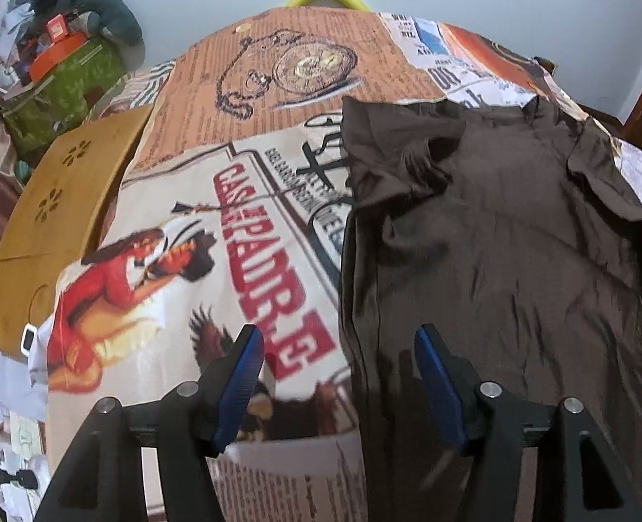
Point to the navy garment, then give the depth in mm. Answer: no navy garment visible
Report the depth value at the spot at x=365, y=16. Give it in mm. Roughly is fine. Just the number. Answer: 457
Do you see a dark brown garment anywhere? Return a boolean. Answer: true
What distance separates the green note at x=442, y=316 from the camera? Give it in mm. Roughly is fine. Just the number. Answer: can't see any green note
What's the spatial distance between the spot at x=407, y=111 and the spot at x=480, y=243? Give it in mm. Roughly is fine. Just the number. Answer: 178
